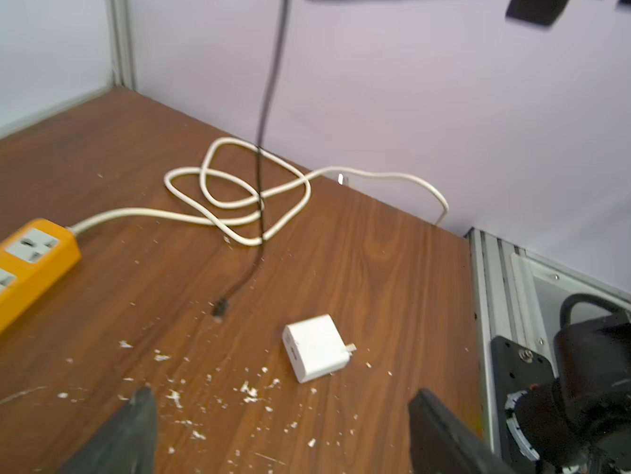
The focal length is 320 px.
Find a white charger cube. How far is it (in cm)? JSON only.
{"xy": [318, 352], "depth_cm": 31.5}
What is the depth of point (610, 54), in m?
0.369
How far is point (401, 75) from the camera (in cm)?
45.5
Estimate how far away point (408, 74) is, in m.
0.451
